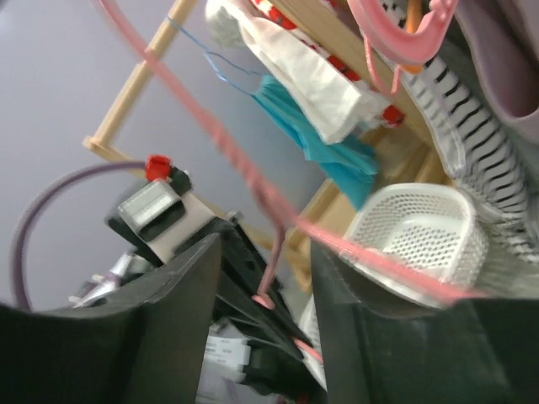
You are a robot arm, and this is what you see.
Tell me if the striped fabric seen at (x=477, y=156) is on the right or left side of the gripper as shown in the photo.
right
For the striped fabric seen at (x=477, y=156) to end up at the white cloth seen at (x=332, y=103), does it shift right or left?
left
